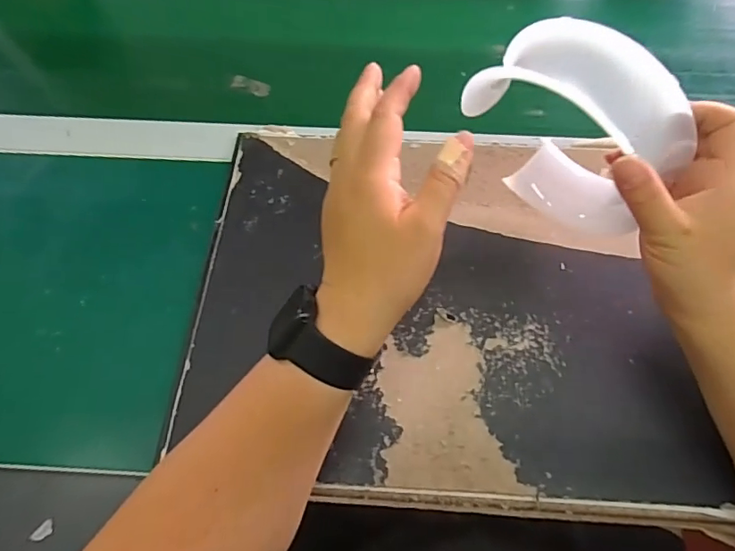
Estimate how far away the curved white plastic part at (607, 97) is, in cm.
34.8
